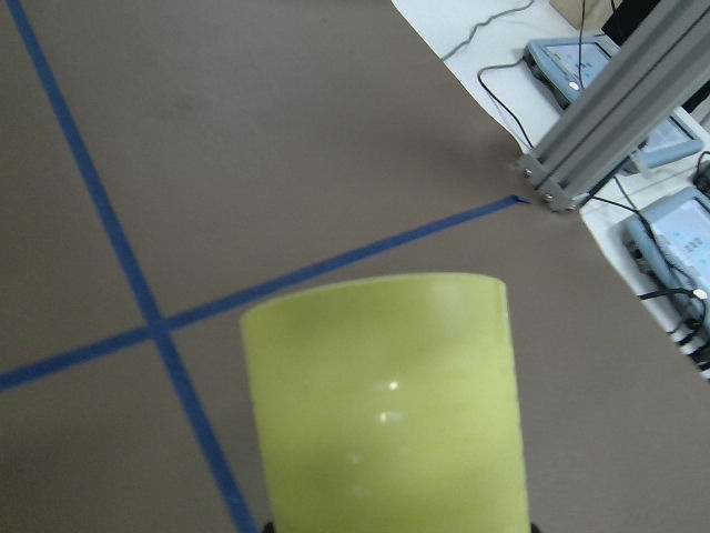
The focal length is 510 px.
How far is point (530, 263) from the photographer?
0.45 m

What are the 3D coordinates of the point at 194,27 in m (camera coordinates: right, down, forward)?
(-0.148, -0.217, 0.468)

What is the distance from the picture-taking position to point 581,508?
0.34m

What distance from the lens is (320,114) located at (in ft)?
1.51

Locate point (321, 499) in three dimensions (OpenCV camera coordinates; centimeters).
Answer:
(-0.8, 5.3, 11.6)

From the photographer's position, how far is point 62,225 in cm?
31.9

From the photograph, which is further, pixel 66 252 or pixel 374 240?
pixel 374 240

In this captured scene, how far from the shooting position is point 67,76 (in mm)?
385

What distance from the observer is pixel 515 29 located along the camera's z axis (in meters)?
0.95

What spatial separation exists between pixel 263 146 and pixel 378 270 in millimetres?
140

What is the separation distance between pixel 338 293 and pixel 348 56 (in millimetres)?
468

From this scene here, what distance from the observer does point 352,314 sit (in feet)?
0.37

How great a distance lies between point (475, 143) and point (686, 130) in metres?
0.57

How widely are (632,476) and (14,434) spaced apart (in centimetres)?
39.1

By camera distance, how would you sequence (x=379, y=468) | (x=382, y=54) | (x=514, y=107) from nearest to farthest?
(x=379, y=468) < (x=382, y=54) < (x=514, y=107)

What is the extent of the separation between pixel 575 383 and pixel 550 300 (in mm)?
74

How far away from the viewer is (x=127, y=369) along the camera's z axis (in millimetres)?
287

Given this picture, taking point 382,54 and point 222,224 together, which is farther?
point 382,54

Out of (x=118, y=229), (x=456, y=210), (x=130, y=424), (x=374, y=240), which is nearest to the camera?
(x=130, y=424)

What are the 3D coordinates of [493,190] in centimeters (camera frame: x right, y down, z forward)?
(13.0, -7.1, 48.9)

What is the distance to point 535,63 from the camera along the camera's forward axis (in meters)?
0.88

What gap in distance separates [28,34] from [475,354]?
440mm

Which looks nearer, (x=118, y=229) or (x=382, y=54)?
(x=118, y=229)
